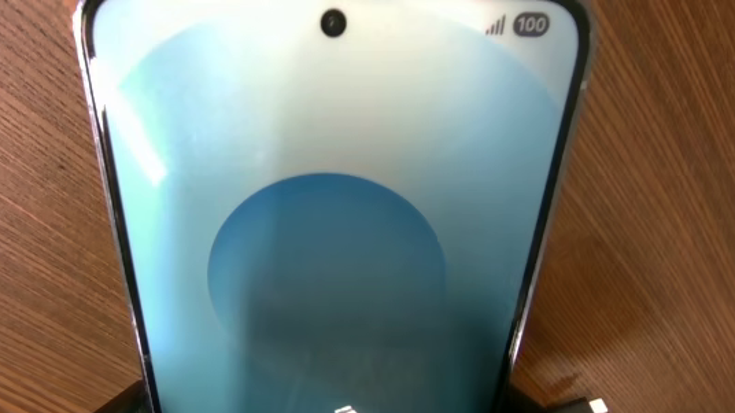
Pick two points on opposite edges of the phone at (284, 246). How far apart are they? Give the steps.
Actual span ≈ 7.0 cm
Edges: (118, 246), (540, 246)
Apparent span = 540 - 118 = 422 px
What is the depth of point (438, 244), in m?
0.072
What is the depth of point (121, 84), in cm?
6.4
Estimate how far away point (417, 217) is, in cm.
7.0
